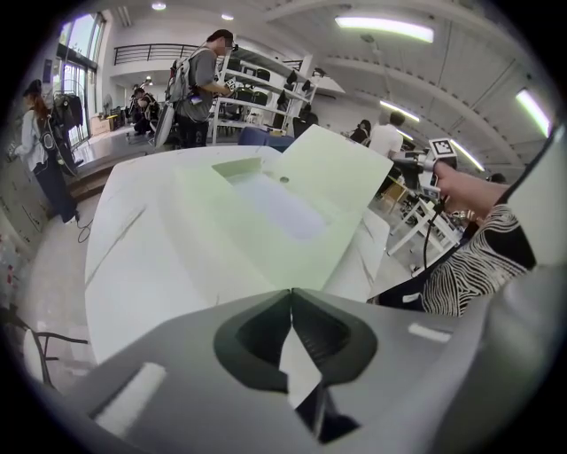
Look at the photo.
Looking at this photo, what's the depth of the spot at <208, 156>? 15.8 in
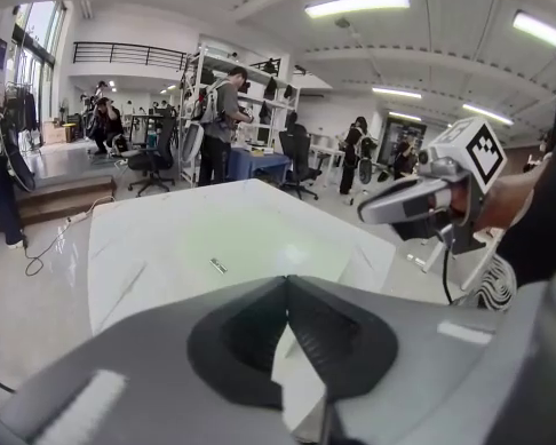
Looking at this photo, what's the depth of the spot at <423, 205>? 6.2 in
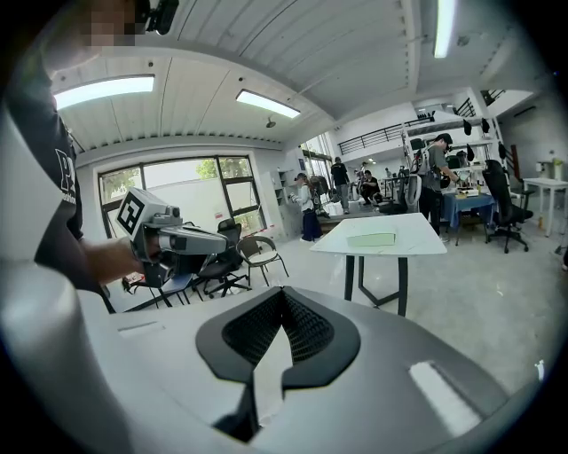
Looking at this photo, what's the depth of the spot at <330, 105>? 91.0 in
